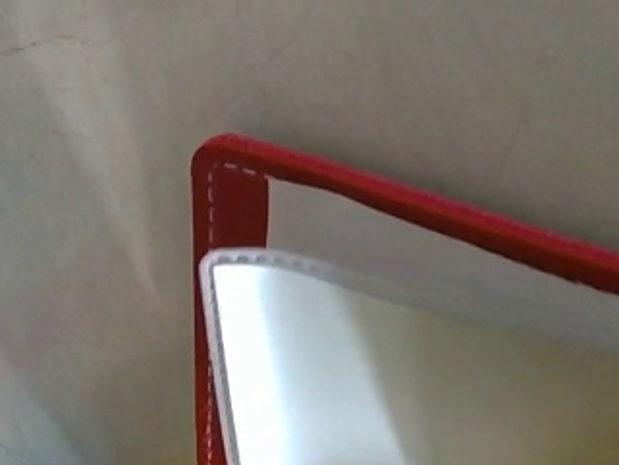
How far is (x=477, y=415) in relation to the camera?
0.296 ft

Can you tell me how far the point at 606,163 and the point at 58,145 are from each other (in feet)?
0.296

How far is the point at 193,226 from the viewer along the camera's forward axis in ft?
0.366

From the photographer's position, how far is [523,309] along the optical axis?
3.29 inches

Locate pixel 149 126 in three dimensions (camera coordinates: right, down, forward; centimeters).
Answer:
(-2.4, -1.6, 11.6)

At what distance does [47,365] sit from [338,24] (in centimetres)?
10.2

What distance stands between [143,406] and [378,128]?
7.6 centimetres

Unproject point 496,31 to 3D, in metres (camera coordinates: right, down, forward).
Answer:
(0.019, -0.020, 0.081)

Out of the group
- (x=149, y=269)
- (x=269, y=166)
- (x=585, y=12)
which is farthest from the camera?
(x=149, y=269)

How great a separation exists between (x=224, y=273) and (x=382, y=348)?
0.025 meters

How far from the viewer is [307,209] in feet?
0.312

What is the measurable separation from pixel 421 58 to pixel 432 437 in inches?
1.78

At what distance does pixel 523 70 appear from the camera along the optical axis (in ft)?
0.264

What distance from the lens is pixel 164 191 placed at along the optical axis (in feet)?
0.387

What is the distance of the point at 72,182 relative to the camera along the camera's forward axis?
0.431ft

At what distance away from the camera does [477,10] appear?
3.22 inches

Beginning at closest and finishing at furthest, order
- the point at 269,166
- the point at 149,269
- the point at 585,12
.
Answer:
the point at 585,12
the point at 269,166
the point at 149,269

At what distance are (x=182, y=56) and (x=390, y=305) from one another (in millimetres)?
46

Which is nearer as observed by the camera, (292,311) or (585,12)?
(585,12)

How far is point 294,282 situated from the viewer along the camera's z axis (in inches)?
3.90

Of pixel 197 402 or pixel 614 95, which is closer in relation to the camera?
pixel 614 95

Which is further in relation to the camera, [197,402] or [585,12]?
[197,402]

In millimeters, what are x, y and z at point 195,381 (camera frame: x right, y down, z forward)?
(-19, 25, 125)
